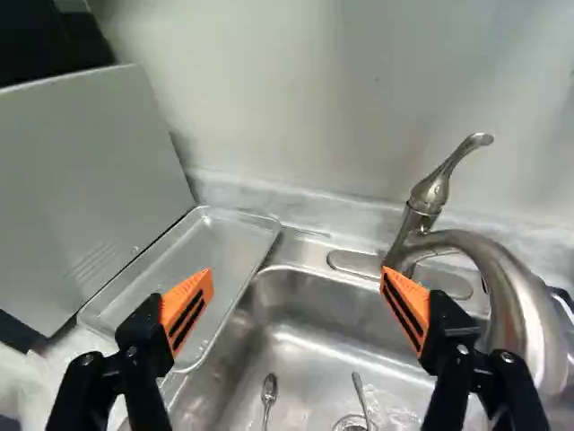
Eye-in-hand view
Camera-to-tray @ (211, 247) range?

47.6 centimeters.

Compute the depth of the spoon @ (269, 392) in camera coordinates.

43.9 centimeters.

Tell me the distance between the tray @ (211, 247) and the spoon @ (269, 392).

32.6 centimeters.

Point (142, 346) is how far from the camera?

10.4 centimeters.

